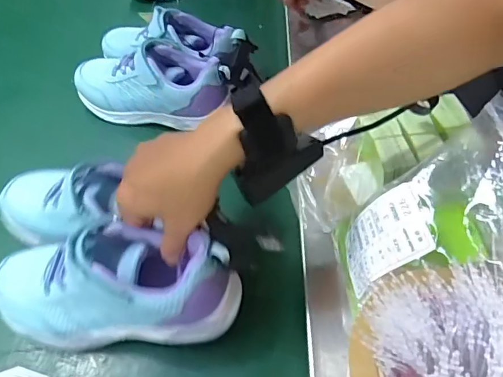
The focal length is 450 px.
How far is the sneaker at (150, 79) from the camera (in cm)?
55.6
